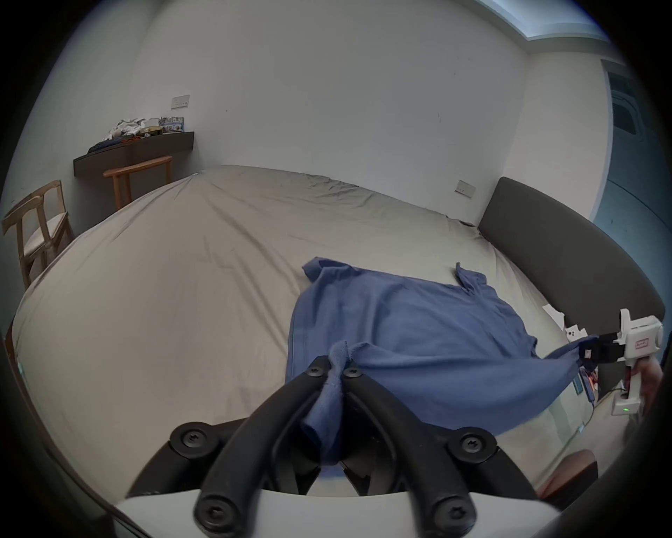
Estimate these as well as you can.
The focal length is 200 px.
**Question:** whether the surface at (x=399, y=184) is farther from the viewer than the surface at (x=349, y=335)
Write 1 for yes and 0 for no.
**Answer:** 1

**Question:** whether the surface at (x=464, y=275) is farther from the viewer than the surface at (x=464, y=345)
Write 1 for yes and 0 for no.
**Answer:** 1

**Question:** whether the surface at (x=403, y=388) is farther from the viewer than the surface at (x=435, y=173)
Write 1 for yes and 0 for no.
**Answer:** 0

**Question:** Could you estimate how far the surface at (x=187, y=187) is from the camera (centimeters)?
**Answer:** Depth: 65.6 centimeters.

